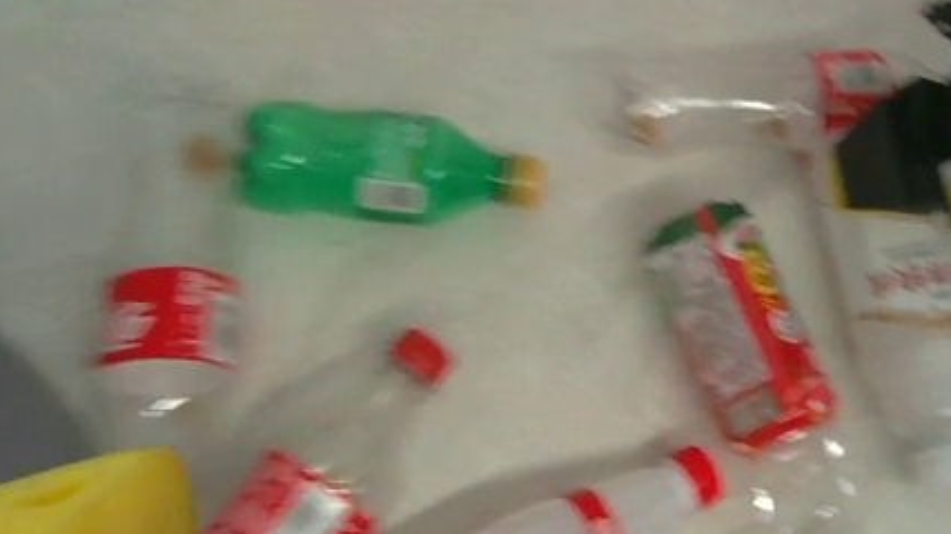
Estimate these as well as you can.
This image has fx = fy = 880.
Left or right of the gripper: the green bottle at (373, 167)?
With respect to the fingers, the green bottle at (373, 167) is located on the left.
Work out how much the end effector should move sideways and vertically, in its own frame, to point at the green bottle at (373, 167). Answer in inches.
In the end effector's frame, pointing the fingers straight at the green bottle at (373, 167) calls for a shift of 4.0 inches left and 5.1 inches down.
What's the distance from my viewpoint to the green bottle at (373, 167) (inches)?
The picture puts the green bottle at (373, 167) at a depth of 17.9 inches.
